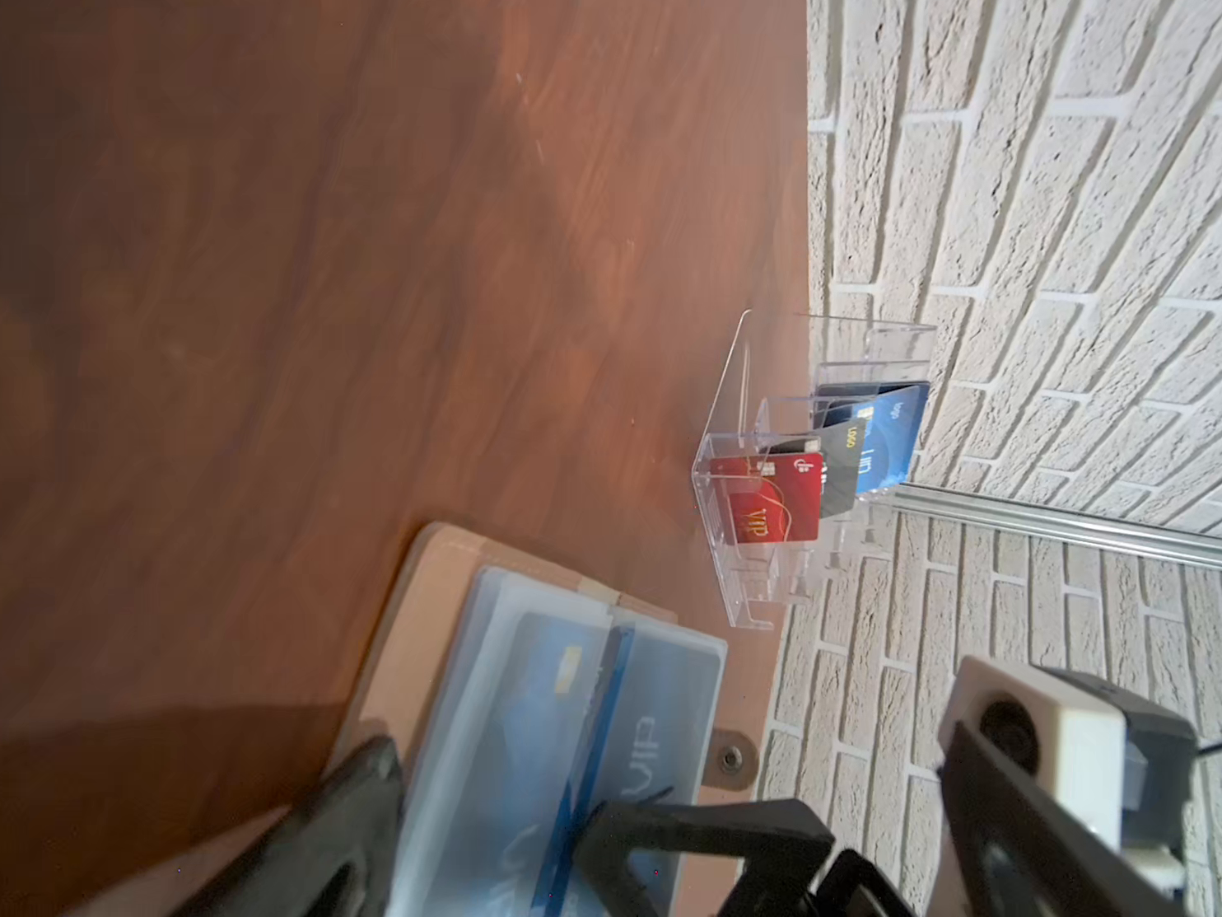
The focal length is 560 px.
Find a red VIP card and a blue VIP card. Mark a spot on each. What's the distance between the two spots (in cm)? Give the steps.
Red VIP card: pixel (772, 502), depth: about 29.6 cm
Blue VIP card: pixel (893, 410), depth: about 28.7 cm
Difference in the image plane: about 7.6 cm
Depth difference = 29.6 - 28.7 = 0.9 cm
Straight-line distance = sqrt(difference in the image plane^2 + depth difference^2) = sqrt(7.6^2 + 0.9^2) = 7.7 cm
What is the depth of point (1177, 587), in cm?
78.7
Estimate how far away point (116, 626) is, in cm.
6.1
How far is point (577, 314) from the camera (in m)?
0.141
